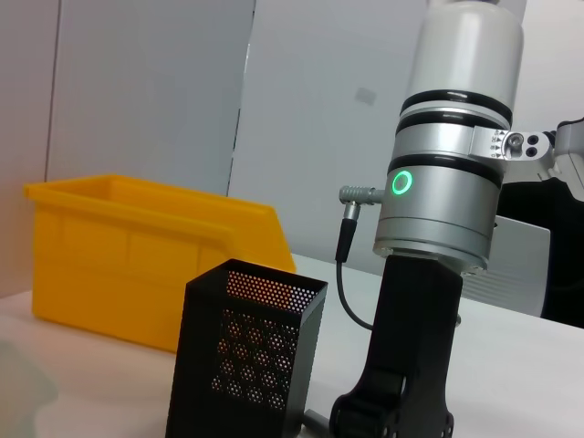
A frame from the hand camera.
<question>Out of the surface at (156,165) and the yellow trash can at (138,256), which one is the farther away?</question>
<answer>The surface at (156,165)</answer>
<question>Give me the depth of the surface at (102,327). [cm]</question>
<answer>48.3 centimeters</answer>
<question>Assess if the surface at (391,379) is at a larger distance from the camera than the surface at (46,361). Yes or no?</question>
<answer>No</answer>
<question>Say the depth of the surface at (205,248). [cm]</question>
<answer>44.5 centimeters</answer>
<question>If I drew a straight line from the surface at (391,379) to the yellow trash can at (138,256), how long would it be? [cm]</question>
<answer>25.3 centimeters</answer>
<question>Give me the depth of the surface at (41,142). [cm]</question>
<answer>53.9 centimeters</answer>
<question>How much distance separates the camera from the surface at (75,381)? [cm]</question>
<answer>40.8 centimeters</answer>
